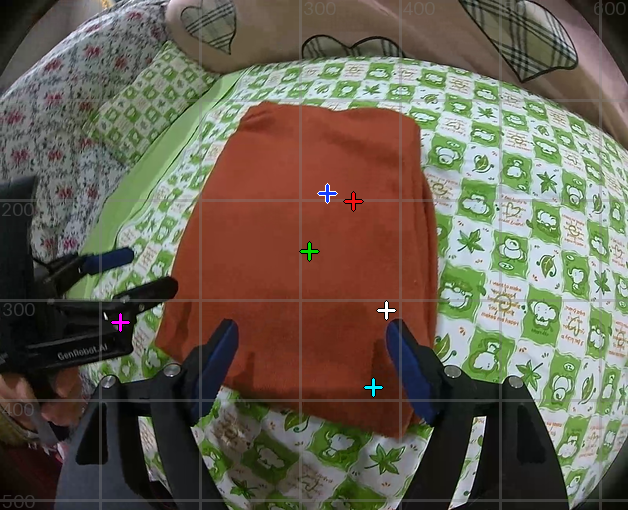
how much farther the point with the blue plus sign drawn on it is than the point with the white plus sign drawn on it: 3.9 cm
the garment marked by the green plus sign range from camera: 15.7 cm
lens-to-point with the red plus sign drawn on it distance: 16.3 cm
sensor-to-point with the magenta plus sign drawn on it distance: 12.7 cm
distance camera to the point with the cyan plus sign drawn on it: 12.0 cm
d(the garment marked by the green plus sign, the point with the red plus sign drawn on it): 4.6 cm
